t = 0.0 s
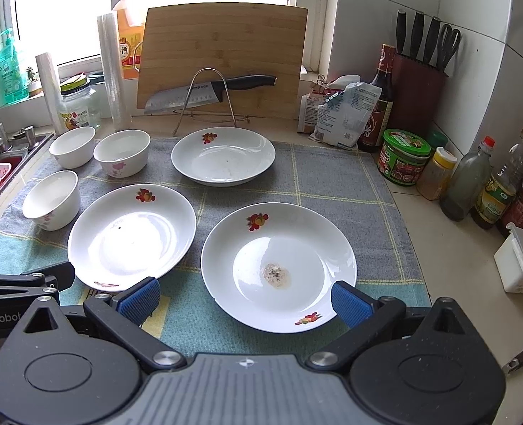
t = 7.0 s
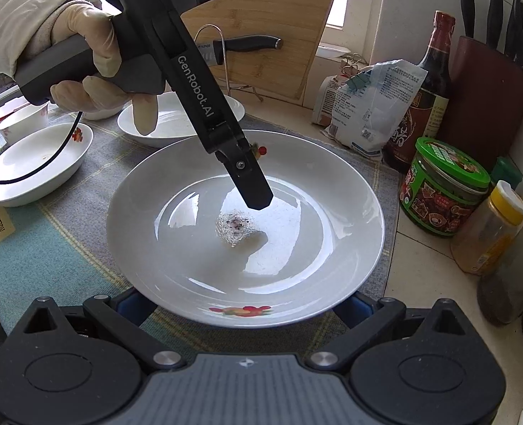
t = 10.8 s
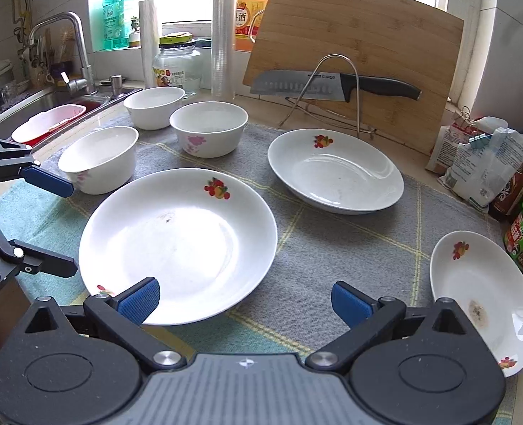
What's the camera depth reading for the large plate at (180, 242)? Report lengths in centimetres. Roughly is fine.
25 cm
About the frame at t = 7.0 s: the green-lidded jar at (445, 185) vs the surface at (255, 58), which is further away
the surface at (255, 58)
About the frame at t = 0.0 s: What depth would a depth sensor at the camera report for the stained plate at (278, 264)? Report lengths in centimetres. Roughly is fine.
32 cm
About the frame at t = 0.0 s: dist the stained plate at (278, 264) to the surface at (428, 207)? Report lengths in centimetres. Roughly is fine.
33 cm
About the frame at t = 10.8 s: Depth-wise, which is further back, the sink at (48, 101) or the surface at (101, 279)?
the sink at (48, 101)
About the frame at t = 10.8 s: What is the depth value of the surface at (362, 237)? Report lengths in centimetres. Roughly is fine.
28 cm
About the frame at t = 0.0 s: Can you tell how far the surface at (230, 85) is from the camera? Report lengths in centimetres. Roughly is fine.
48 cm
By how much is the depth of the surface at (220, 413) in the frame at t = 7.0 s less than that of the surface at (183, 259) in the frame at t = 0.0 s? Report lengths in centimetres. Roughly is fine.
28 cm
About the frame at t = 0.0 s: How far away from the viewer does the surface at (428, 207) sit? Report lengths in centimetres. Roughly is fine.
44 cm
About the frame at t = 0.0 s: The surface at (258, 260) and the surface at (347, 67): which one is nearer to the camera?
the surface at (258, 260)
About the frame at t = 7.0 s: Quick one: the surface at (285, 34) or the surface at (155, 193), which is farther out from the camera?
the surface at (285, 34)
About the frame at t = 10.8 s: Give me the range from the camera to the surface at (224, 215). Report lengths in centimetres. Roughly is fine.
27 cm
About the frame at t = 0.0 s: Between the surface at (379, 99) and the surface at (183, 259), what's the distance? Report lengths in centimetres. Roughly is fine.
46 cm
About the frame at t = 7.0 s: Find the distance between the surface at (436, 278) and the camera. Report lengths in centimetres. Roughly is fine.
21 cm
